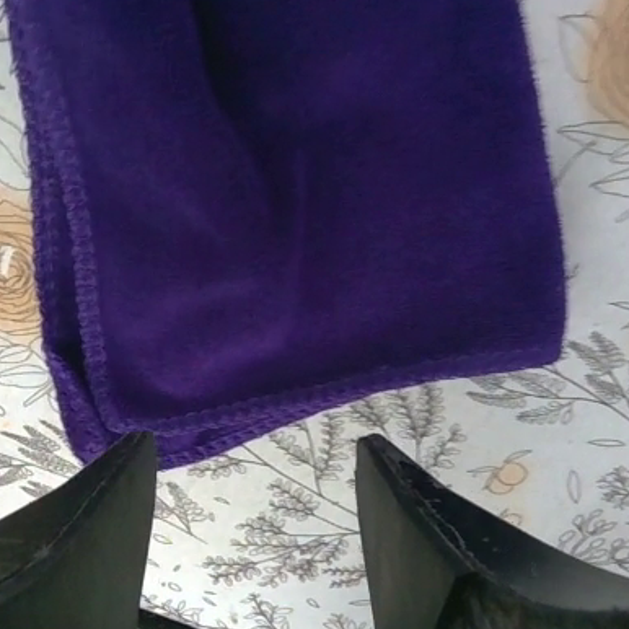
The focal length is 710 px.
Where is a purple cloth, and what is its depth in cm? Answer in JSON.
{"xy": [300, 246], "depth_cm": 17.6}
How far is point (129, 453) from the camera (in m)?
0.127
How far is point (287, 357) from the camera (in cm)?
18.8
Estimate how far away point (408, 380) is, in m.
0.187
